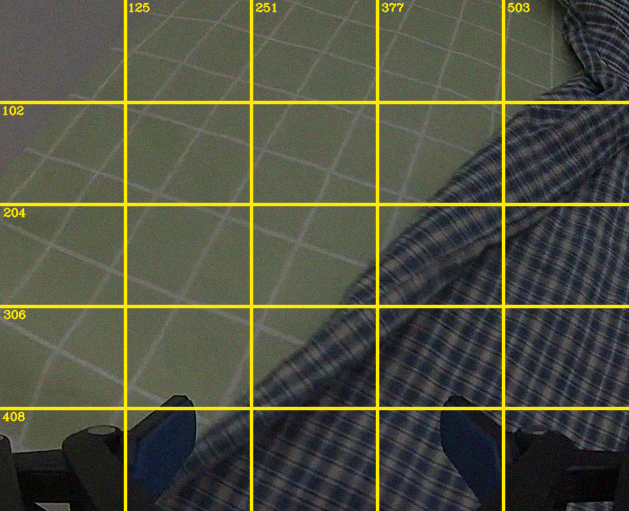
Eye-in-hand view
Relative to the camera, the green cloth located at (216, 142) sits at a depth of 27 centimeters.
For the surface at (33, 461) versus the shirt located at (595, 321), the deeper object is the shirt located at (595, 321).
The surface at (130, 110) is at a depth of 28 centimeters.
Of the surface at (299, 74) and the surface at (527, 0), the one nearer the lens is the surface at (299, 74).
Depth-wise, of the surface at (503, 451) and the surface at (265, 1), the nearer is the surface at (503, 451).
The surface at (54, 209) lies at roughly 24 centimeters from the camera.
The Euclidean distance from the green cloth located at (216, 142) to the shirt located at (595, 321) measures 22 centimeters.
